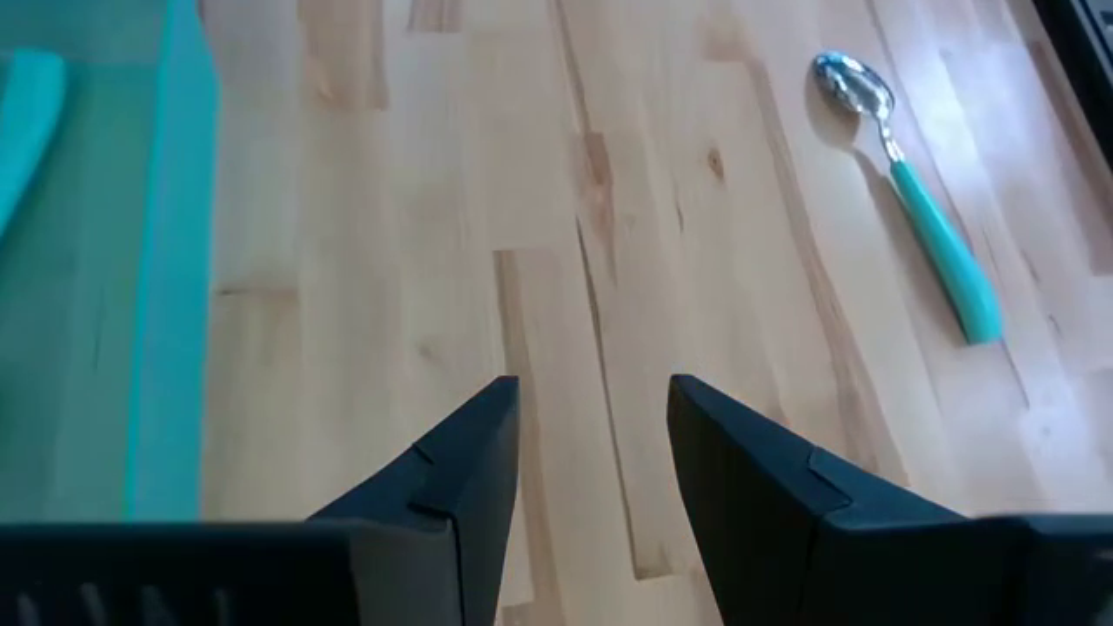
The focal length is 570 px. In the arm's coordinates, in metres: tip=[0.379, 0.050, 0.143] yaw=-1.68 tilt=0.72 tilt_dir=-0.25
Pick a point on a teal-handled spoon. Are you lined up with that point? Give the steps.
Teal-handled spoon: pixel (847, 79)
Where the gripper would land if lowered straight down: (539, 471)
Error right in the picture ≈ 0.182 m
Error up in the picture ≈ 0.227 m
Picture right, in the arm's axes = (cos(yaw), sin(yaw)) = (cos(-1.68), sin(-1.68)) = (-0.109, -0.994)
Picture up, in the arm's axes = (-sin(yaw), cos(yaw)) = (0.994, -0.109)
Move = error right · picture right + error up · picture up = 0.182 · (-0.109, -0.994) + 0.227 · (0.994, -0.109) = (0.206, -0.206) m
Goal = tip + move = (0.379, 0.050) + (0.206, -0.206) = (0.585, -0.156) m
Length of the move = √(0.206² + (-0.206)²) = 0.291 m
Lined up (within 0.02 m)? 0.291 ≥ 0.02, so no
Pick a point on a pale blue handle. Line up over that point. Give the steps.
Pale blue handle: pixel (967, 286)
Where the gripper would land if lowered straight down: (539, 471)
Error right in the picture ≈ 0.228 m
Error up in the picture ≈ 0.096 m
Picture right, in the arm's axes = (cos(yaw), sin(yaw)) = (cos(-1.68), sin(-1.68)) = (-0.109, -0.994)
Picture up, in the arm's axes = (-sin(yaw), cos(yaw)) = (0.994, -0.109)
Move = error right · picture right + error up · picture up = 0.228 · (-0.109, -0.994) + 0.096 · (0.994, -0.109) = (0.071, -0.237) m
Goal = tip + move = (0.379, 0.050) + (0.071, -0.237) = (0.450, -0.187) m
Length of the move = √(0.071² + (-0.237)²) = 0.247 m
Lined up before moving (within 0.02 m)? 0.247 ≥ 0.02, so no
